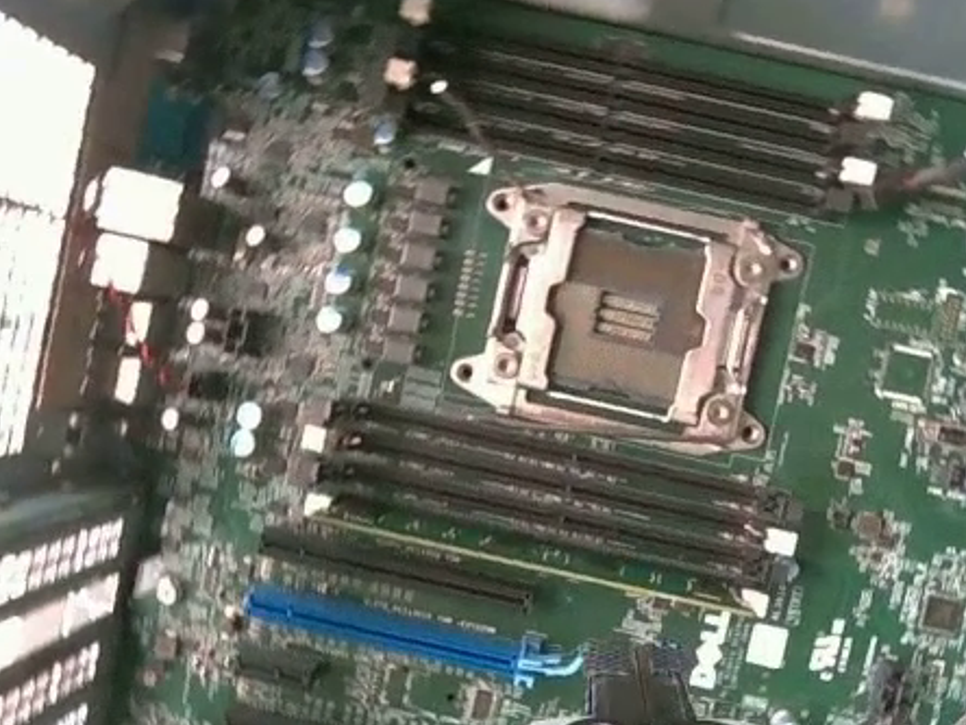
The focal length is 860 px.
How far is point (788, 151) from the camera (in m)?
0.274
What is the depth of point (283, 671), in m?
0.276
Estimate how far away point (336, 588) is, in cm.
28.4
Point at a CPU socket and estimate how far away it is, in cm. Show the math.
Location: (629, 297)
Endpoints: (496, 292), (756, 343)
Apparent size = √((756 - 496)² + (343 - 292)²) = 265 px
Real size ≈ 8.4 cm
Distance = focal length × real size / apparent size = 860 × 8.4 / 265 = 27.3 cm
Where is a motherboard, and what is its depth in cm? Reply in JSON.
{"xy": [575, 349], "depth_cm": 27.6}
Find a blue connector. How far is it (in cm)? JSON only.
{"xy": [310, 612], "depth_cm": 27.4}
